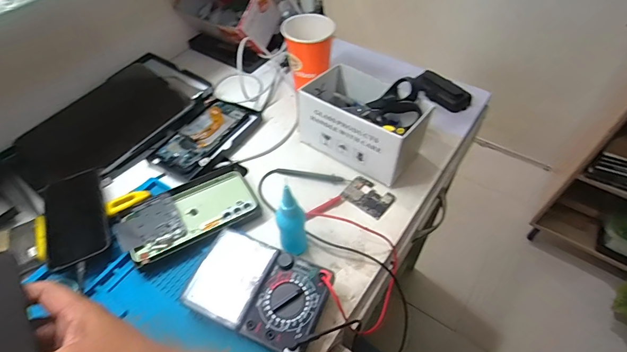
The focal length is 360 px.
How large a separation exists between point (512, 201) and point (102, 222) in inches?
53.01

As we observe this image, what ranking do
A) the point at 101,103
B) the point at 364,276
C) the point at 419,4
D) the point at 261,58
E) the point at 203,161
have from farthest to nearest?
the point at 419,4
the point at 261,58
the point at 101,103
the point at 203,161
the point at 364,276

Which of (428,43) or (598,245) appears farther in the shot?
(428,43)

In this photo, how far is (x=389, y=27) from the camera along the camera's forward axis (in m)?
1.511

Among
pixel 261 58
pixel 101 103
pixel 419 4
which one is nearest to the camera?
pixel 101 103

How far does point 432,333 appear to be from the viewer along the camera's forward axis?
1077 millimetres

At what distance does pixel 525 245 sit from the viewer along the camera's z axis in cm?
129.1

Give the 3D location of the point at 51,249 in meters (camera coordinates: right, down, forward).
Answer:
(-0.327, 0.092, 0.446)

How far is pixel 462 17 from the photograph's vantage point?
1146 mm

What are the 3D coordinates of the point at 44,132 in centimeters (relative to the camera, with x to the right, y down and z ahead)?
(-43.7, -7.1, 57.9)

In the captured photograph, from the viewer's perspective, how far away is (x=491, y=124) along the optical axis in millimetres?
1467

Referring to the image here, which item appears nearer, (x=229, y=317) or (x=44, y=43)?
(x=229, y=317)

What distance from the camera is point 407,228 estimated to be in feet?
1.637

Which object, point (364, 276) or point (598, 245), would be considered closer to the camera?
point (364, 276)

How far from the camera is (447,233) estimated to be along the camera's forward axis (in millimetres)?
1422

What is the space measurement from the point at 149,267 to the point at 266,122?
30.2 cm

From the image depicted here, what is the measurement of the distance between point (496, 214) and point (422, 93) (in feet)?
2.822

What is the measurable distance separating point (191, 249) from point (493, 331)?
3.311 feet

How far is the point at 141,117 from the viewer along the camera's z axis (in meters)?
0.604

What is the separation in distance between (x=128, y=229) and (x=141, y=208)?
0.034 metres

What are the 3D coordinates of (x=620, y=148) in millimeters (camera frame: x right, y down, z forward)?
(764, -68, 888)

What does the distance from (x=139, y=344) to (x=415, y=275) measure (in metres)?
1.059

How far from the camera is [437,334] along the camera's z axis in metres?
1.074
